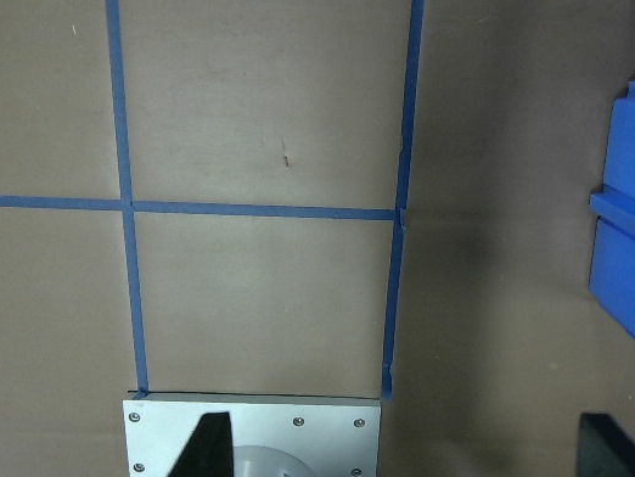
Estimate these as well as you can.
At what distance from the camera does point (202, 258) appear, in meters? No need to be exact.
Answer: ~0.52 m.
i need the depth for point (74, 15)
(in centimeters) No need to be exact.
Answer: ~46 cm.
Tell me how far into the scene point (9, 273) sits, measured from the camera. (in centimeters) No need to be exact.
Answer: ~53 cm.
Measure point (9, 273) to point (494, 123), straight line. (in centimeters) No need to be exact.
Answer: ~45 cm.
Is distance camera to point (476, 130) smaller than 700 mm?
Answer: Yes.
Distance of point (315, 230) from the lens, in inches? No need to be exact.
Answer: ~20 in.
